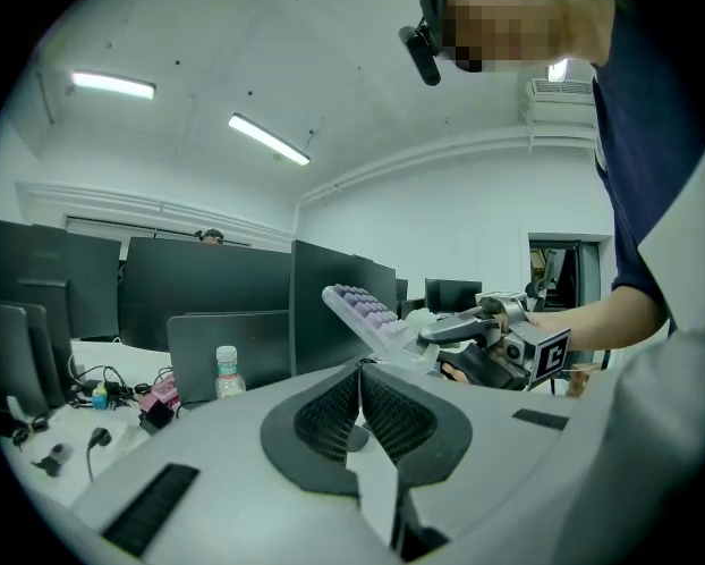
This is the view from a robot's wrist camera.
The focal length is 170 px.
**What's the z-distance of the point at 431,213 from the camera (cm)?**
Somewhere near 207.1 cm.

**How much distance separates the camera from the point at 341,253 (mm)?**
The camera is 461 mm from the point at 341,253.

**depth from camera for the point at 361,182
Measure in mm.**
Its depth is about 2837 mm.

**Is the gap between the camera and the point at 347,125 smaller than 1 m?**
no

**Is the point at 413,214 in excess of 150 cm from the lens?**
yes

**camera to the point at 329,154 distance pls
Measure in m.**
The point at 329,154 sits about 2.578 m away.

